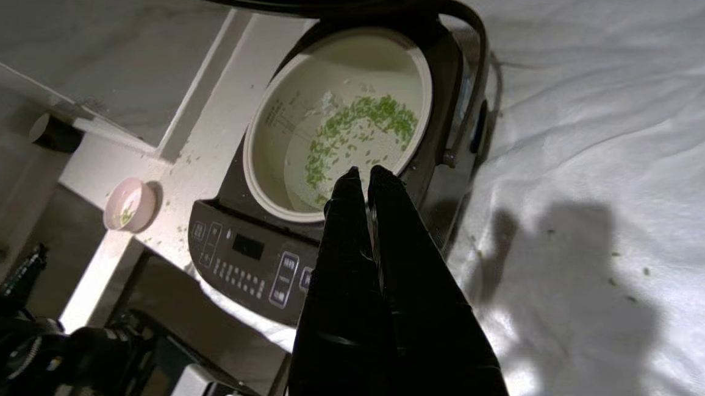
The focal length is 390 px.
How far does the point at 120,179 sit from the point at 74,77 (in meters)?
0.32

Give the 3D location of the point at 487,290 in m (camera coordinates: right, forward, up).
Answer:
(0.148, 0.431, -0.100)

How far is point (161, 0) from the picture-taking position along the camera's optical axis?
0.76m

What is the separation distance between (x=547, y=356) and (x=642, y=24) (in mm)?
379

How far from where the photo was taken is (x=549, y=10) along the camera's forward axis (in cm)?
51.0

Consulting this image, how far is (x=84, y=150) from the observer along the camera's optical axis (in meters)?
1.09

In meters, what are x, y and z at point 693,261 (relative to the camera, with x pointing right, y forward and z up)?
(0.306, 0.360, -0.057)

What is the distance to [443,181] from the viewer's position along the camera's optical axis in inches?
15.19

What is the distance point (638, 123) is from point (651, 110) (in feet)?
0.06

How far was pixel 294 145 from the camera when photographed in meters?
0.53

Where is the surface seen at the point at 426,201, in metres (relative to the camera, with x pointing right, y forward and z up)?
(0.068, 0.361, -0.003)

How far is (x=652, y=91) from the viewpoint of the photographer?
0.42m

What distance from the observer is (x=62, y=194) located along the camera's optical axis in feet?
3.65

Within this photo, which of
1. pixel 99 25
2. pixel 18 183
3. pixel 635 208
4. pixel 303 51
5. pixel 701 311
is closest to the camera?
pixel 701 311

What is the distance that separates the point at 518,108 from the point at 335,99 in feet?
0.77

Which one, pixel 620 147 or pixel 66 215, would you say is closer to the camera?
pixel 620 147

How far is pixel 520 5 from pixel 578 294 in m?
0.38

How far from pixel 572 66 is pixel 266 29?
2.120 ft

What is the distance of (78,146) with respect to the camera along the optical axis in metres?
1.11

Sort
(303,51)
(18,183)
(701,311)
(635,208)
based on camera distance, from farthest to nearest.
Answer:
(18,183), (303,51), (635,208), (701,311)

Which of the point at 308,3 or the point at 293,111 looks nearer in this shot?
the point at 308,3

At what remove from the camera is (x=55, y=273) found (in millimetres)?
1145

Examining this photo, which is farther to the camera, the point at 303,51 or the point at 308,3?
the point at 303,51
